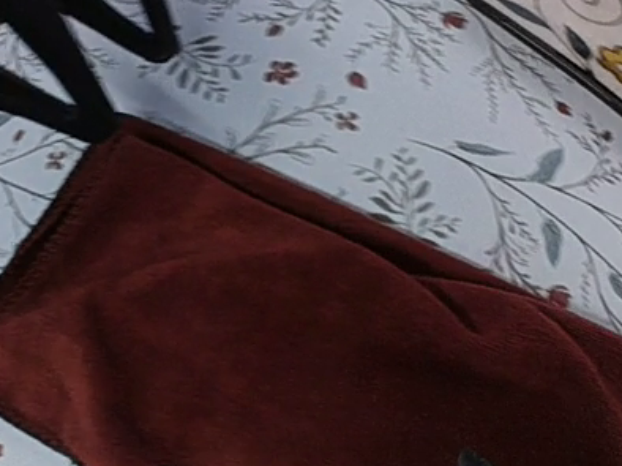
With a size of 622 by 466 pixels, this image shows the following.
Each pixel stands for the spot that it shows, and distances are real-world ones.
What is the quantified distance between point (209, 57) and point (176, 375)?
0.166 meters

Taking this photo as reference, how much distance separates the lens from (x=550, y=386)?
18.3cm

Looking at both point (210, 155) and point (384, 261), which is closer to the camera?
point (384, 261)

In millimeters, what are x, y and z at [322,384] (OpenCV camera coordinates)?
(4, 56, 193)

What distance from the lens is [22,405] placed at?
0.186 m

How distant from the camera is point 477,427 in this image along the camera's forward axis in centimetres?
18.3

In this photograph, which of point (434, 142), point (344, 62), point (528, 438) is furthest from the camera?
point (344, 62)

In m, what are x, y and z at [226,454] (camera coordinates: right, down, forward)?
(-0.031, 0.082, 0.186)

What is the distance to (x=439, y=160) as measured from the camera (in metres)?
0.245

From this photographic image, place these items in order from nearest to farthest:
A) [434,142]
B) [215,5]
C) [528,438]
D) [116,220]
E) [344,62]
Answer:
[528,438] < [116,220] < [434,142] < [344,62] < [215,5]

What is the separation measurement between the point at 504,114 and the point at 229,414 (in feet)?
0.627

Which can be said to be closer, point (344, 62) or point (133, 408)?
point (133, 408)

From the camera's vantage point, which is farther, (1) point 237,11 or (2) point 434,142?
(1) point 237,11

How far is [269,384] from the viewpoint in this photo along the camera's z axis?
0.195 m

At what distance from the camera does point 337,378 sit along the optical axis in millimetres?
194

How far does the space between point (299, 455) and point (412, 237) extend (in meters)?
0.099

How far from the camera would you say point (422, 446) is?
0.182 m

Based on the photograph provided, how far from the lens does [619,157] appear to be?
24.4 centimetres

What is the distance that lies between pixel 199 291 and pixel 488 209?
0.430 feet

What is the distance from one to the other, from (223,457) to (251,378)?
0.032 m

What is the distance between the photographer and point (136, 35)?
0.755 ft

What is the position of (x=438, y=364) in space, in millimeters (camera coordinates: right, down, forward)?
(46, 48, 190)

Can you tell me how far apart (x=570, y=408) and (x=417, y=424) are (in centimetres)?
5.9
